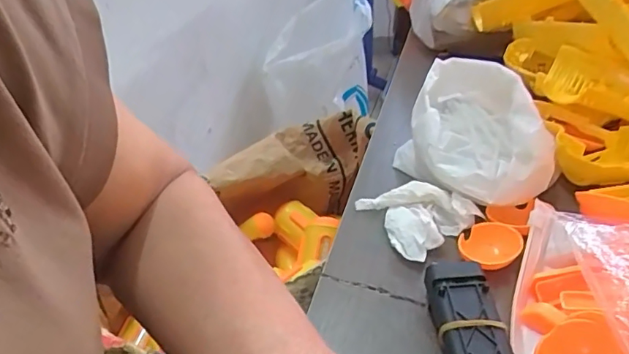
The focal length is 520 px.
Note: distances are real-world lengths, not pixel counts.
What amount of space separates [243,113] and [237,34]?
0.654 ft

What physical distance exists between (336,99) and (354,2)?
0.288 meters

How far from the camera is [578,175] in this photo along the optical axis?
0.396m

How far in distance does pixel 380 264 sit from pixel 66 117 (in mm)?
204

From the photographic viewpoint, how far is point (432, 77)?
1.386ft

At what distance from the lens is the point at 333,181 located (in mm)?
768

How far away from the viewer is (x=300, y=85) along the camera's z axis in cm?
141.1

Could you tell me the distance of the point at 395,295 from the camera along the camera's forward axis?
0.318 m

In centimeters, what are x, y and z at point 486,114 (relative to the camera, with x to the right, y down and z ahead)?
(13.6, -4.9, 41.3)

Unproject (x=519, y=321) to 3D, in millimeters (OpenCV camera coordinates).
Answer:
(116, 82, 295)

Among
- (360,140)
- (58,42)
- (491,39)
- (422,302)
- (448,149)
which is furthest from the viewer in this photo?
(360,140)

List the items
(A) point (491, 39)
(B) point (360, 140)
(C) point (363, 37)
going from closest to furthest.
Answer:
(A) point (491, 39)
(B) point (360, 140)
(C) point (363, 37)

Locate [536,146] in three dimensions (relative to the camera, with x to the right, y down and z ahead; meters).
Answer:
(0.152, -0.021, 0.357)

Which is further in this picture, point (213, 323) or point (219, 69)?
point (219, 69)

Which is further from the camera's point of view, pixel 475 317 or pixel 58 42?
pixel 475 317

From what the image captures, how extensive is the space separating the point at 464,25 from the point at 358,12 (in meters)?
0.948

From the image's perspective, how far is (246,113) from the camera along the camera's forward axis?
1.253 m

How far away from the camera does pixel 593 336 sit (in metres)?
0.257

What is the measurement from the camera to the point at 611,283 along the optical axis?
240 mm

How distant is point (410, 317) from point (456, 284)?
0.035m

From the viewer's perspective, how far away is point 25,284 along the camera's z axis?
165mm

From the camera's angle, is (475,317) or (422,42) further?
(422,42)

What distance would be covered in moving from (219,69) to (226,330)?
111.7cm
